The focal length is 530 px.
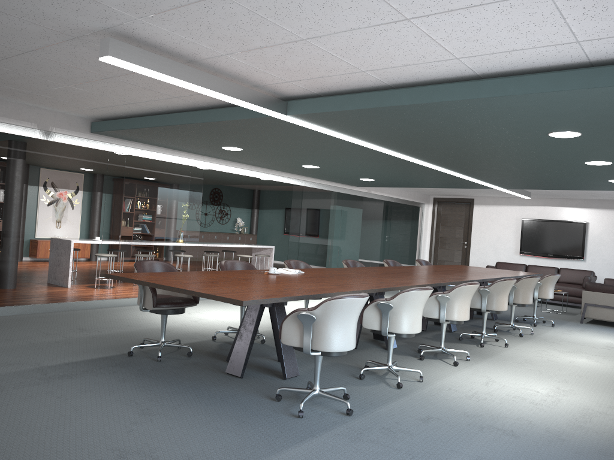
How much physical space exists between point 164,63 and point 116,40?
0.34 meters

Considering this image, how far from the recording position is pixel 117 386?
11.5 feet

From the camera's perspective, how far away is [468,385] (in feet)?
13.8

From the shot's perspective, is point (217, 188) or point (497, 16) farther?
point (217, 188)

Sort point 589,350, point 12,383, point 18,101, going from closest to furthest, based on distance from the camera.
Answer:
1. point 12,383
2. point 18,101
3. point 589,350

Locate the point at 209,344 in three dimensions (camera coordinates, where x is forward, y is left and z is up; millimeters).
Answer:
(4905, 899, -1059)

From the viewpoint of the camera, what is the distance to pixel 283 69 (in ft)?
11.7

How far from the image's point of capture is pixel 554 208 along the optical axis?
11.6m

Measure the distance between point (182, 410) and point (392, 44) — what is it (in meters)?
2.44

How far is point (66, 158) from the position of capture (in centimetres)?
593

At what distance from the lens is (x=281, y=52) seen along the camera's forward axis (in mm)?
3221

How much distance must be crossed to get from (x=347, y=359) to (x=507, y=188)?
17.1ft

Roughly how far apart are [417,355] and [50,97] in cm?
428

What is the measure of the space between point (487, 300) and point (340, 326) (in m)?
3.11

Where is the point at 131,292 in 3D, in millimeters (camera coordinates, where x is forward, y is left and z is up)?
(6707, 2220, -790)

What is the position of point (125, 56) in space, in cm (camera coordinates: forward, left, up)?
(310, 106, 101)

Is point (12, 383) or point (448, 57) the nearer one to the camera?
point (448, 57)

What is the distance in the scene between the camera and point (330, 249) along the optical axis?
10148mm

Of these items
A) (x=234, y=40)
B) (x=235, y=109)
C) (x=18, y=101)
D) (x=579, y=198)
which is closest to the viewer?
(x=234, y=40)

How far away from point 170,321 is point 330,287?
2586 millimetres

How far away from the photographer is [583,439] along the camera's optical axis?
3187 millimetres

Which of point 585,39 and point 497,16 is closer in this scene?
point 497,16

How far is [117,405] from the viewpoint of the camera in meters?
3.17
